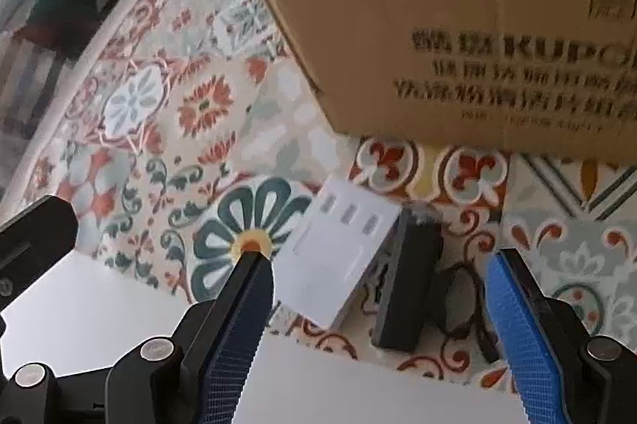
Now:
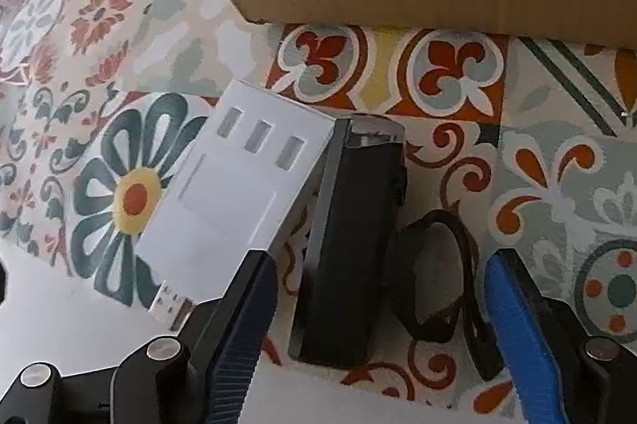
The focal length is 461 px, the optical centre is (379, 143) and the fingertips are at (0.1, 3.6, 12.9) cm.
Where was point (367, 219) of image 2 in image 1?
[418, 268]
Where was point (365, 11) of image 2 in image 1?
[418, 134]
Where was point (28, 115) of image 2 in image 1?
[142, 179]
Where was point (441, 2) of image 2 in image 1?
[467, 132]
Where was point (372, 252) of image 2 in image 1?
[421, 287]
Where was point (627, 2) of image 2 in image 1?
[584, 135]
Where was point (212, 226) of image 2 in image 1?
[318, 271]
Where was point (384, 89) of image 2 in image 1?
[429, 185]
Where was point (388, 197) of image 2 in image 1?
[432, 255]
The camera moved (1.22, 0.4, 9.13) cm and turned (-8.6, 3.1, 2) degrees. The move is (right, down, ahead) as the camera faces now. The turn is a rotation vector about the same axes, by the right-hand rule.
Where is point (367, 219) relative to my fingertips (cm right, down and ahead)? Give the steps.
Match in image 1: (418, 268)
Lens distortion: too large to triangulate
Depth by eye ≈ 12.1 cm
Right of the camera = (x − centre x) × depth / focal length = (367 − 379) × 12.1 / 461 = -0.3 cm
Down from the camera = (y − centre y) × depth / focal length = (219 − 143) × 12.1 / 461 = 2.0 cm
Offset = (right, down, depth) − fingertips = (-0.3, 2.0, 12.1) − (0.1, 3.6, 12.9) = (-0.4, -1.6, -0.8) cm
Would the fingertips close on that exact spot? maybe
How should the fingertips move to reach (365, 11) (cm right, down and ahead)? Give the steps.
Match in image 1: (418, 134)
Lens distortion: too large to triangulate
Depth by eye ≈ 16.2 cm
Right of the camera ≈ -0.5 cm
Down from the camera ≈ -4.8 cm
Offset = (right, down, depth) − fingertips = (-0.5, -4.8, 16.2) − (0.1, 3.6, 12.9) = (-0.6, -8.4, 3.3) cm
Would the fingertips close on that exact spot? no
